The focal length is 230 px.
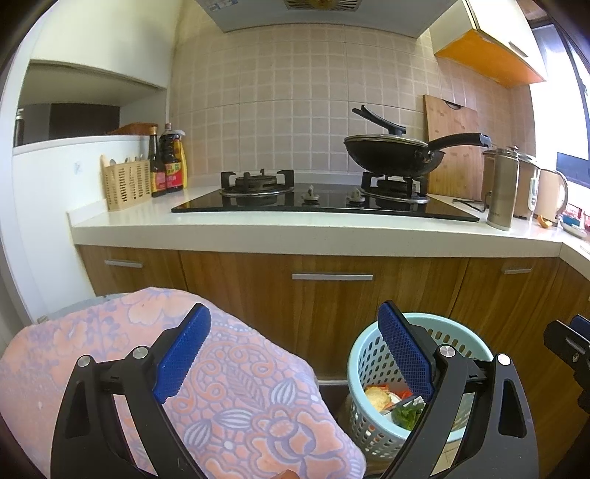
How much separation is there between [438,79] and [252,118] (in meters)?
0.87

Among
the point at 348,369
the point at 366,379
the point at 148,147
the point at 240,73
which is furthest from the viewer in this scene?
the point at 240,73

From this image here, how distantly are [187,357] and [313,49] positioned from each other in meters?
1.05

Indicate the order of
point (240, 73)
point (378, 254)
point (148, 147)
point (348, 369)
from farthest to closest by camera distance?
1. point (240, 73)
2. point (148, 147)
3. point (378, 254)
4. point (348, 369)

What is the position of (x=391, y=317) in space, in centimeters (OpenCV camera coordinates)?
(4.6, 3.5, 9.8)

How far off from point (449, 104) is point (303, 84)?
0.66m

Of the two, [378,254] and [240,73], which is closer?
[378,254]

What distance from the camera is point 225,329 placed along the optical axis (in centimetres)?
27.9

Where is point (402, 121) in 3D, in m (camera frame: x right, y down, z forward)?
(0.447, -0.510, 0.766)

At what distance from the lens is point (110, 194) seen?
51.7cm

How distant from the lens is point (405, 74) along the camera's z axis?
681mm

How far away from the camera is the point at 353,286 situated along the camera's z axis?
1.326 ft

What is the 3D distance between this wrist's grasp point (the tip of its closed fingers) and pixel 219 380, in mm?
157

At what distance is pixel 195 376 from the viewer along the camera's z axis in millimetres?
204

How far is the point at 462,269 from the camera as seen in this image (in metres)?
0.38

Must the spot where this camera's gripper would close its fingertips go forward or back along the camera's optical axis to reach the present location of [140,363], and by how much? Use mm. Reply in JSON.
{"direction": "back", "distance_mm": 70}

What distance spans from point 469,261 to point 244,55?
107.6 cm

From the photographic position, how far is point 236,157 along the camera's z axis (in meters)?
0.88

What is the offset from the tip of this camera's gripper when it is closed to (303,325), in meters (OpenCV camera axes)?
(0.018, 0.132, 0.316)

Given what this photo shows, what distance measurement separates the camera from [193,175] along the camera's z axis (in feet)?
2.98

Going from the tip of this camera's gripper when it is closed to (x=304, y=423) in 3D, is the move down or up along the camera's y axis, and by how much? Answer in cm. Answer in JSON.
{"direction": "down", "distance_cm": 13.2}

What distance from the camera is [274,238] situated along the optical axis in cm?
36.5

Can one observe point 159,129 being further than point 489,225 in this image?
Yes

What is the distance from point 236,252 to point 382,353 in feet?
1.13

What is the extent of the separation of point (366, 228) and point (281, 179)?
38.8cm

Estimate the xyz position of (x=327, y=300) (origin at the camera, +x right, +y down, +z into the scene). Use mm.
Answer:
(62, 108, 420)

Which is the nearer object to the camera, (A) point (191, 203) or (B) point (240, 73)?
(A) point (191, 203)
